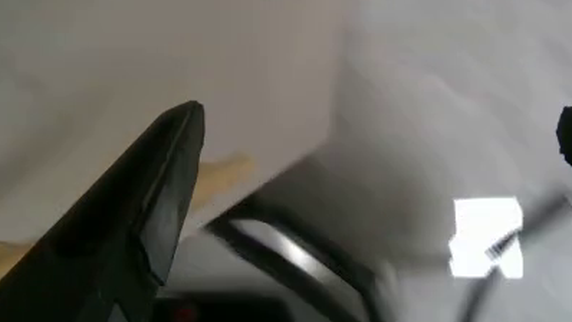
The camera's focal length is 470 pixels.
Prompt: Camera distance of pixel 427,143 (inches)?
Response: About 28 in.

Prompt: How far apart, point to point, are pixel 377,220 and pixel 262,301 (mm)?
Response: Estimated: 267 mm.

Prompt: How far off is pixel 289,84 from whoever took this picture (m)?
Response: I'd estimate 0.77 m.

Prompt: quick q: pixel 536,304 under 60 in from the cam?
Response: yes

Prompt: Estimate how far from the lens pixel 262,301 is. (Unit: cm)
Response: It's 57 cm away.

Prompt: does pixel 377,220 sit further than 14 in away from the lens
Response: yes

